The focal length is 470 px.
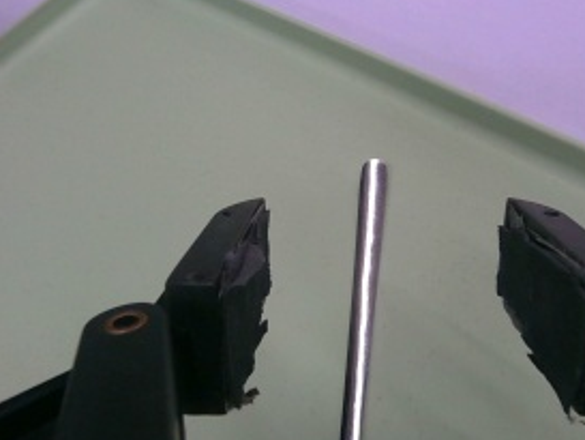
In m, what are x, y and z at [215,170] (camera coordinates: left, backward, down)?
(0.033, -0.211, -0.022)

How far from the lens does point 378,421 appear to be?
5.71 inches

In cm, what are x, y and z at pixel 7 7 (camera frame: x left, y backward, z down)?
(19.2, -33.6, -14.5)

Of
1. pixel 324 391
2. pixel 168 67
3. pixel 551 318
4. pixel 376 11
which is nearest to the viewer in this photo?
pixel 551 318

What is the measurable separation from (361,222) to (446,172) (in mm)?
38

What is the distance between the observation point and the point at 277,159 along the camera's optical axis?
8.00 inches

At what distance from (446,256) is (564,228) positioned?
0.08 m

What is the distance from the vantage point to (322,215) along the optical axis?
18.4 centimetres

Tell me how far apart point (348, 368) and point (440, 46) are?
14.9 centimetres

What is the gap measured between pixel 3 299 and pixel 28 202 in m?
0.05

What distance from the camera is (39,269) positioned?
8.44 inches

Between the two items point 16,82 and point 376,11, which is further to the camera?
point 16,82

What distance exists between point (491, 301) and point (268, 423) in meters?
0.08

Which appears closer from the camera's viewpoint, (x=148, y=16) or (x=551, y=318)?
(x=551, y=318)

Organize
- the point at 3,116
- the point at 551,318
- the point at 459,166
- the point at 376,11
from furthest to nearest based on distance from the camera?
the point at 3,116 → the point at 376,11 → the point at 459,166 → the point at 551,318

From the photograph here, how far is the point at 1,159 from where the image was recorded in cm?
25.7

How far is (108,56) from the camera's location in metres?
0.27

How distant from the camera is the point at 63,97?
26.6cm

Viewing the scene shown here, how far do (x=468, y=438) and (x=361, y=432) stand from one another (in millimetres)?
32

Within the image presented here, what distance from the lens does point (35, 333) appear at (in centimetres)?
20.0

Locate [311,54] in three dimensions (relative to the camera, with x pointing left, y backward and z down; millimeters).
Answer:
(-10, -224, -80)

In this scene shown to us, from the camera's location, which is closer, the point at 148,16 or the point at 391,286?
the point at 391,286

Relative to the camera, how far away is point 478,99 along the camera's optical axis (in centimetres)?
17.4
